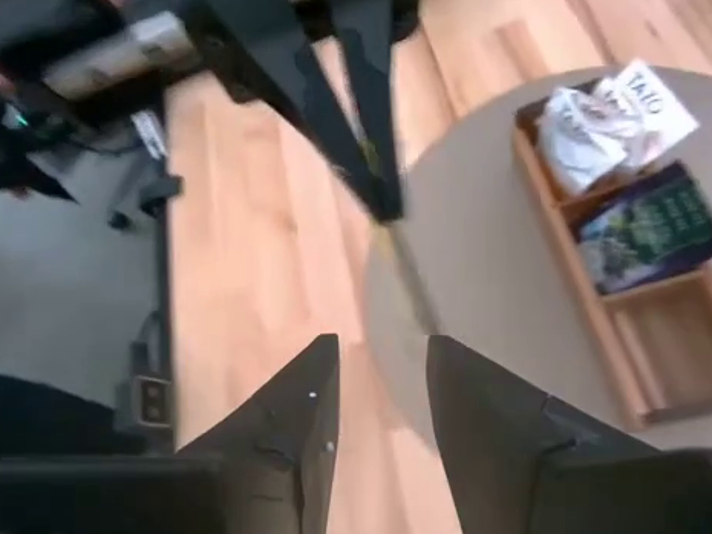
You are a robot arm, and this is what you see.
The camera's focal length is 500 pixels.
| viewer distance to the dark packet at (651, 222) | 33.3 centimetres |
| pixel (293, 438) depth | 6.1 centimetres |
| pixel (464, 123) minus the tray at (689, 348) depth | 13.8 centimetres |
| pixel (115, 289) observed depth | 168.6 centimetres |
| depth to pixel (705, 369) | 33.6 centimetres |
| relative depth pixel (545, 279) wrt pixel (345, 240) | -7.7 centimetres |
